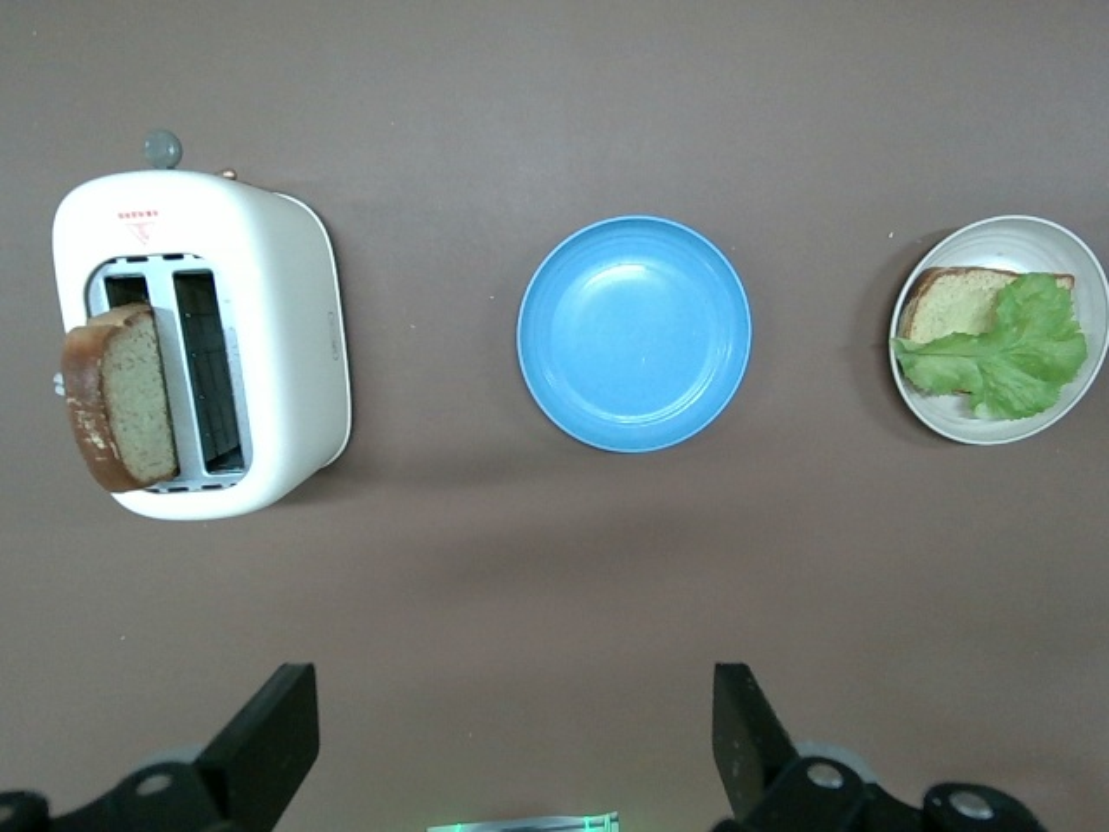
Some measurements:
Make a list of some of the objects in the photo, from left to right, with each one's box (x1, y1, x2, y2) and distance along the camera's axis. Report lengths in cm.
- white toaster: [52, 170, 352, 520], 41.4 cm
- bread slice: [61, 303, 178, 492], 37.3 cm
- blue plate: [516, 217, 752, 452], 58.4 cm
- white plate: [889, 215, 1109, 445], 58.5 cm
- green lettuce leaf: [892, 274, 1086, 419], 57.5 cm
- bread slice: [899, 267, 1074, 343], 58.0 cm

